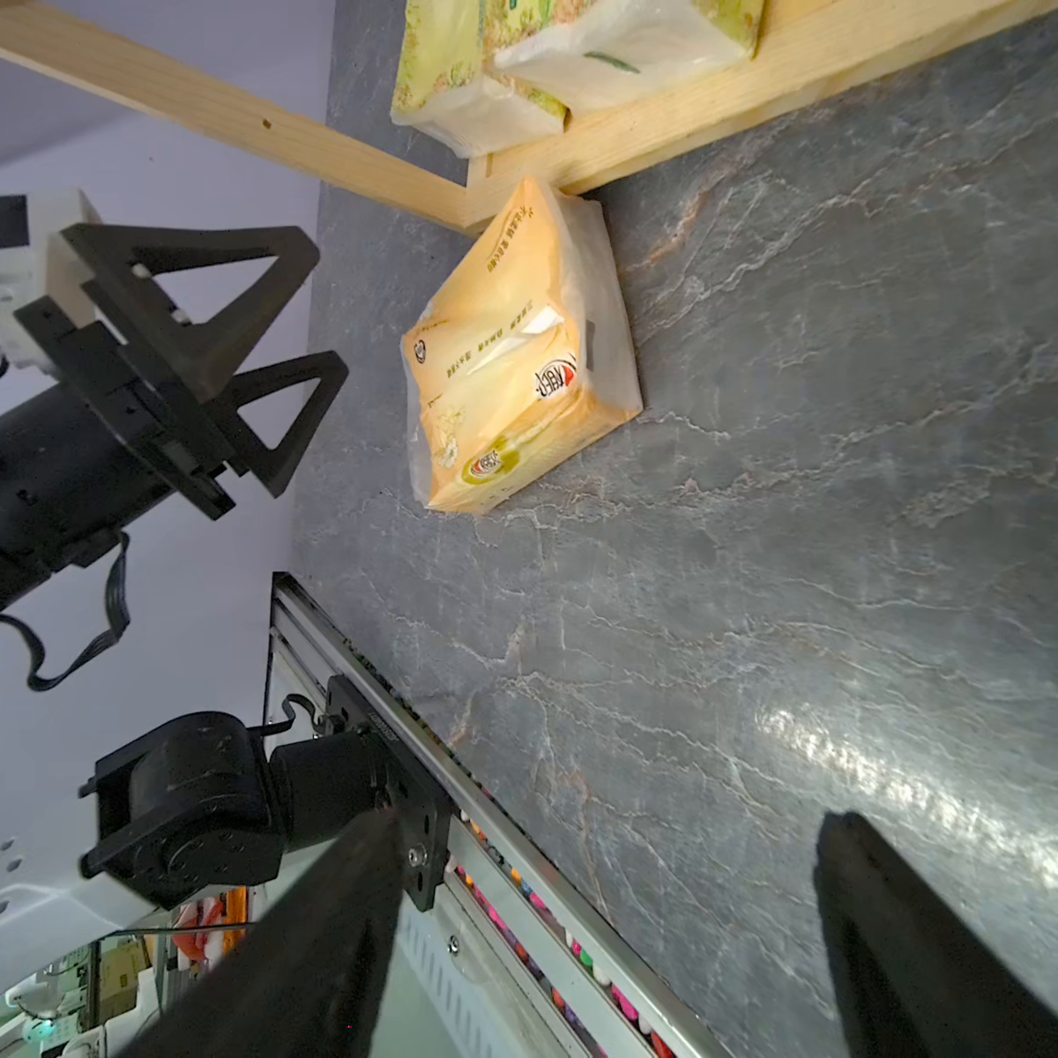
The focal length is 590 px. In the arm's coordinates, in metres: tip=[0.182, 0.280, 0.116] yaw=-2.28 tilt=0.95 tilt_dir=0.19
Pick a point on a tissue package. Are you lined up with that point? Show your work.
Tissue package: pixel (519, 343)
Spot straight below the gripper: (882, 731)
Offset right in the image ≈ -0.126 m
Offset up in the image ≈ 0.125 m
Image right, in the arm's axes = (cos(yaw), sin(yaw)) = (cos(-2.28), sin(-2.28)) = (-0.651, -0.759)
Image up, in the arm's axes = (-sin(yaw), cos(yaw)) = (0.759, -0.651)
Move = offset right × image right + offset up × image up = -0.126 × (-0.651, -0.759) + 0.125 × (0.759, -0.651) = (0.177, 0.014) m
Goal = tip + move = (0.182, 0.280) + (0.177, 0.014) = (0.359, 0.294) m
Length of the move = √(0.177² + 0.014²) = 0.178 m
Lined up (within 0.02 m)? 0.178 ≥ 0.02, so no
